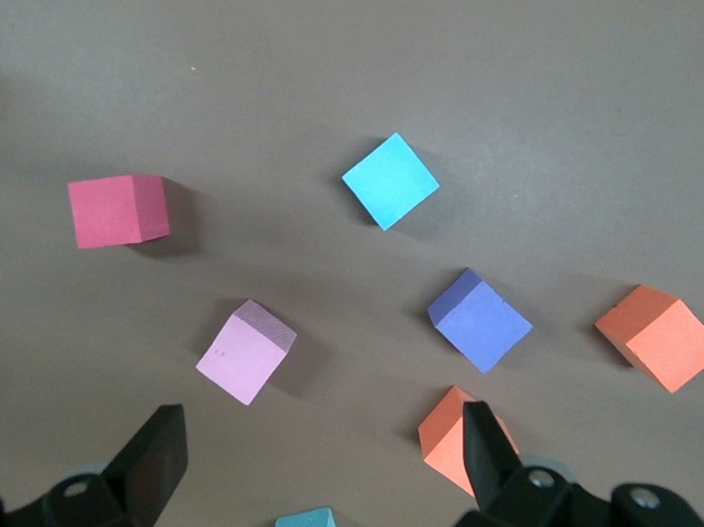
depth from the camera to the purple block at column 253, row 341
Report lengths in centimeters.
41.5
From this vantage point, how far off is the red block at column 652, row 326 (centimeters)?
39.6
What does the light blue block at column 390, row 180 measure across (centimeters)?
6.0
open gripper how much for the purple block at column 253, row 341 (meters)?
0.058
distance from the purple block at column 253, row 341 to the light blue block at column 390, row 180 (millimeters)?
184
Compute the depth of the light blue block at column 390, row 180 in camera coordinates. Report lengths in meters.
0.395
